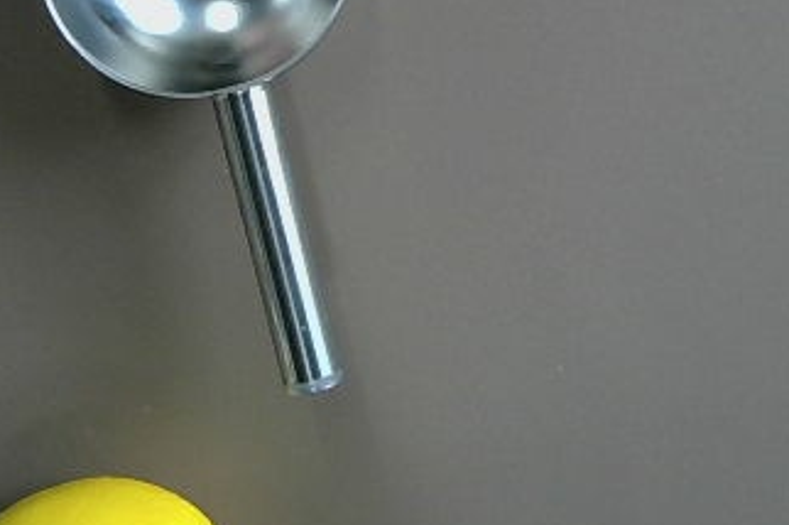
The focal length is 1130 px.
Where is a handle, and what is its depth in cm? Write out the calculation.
Position in the image: (248, 123)
Edges: (240, 92), (316, 392)
Size in the image = √((316 - 240)² + (392 - 92)²) = 309 px
Physical size ≈ 9.3 cm
Depth = focal length × physical size / size in the image = 1130 × 9.3 / 309 = 34.0 cm
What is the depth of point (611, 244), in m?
0.40
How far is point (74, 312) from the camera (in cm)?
40.0
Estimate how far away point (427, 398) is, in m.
0.41
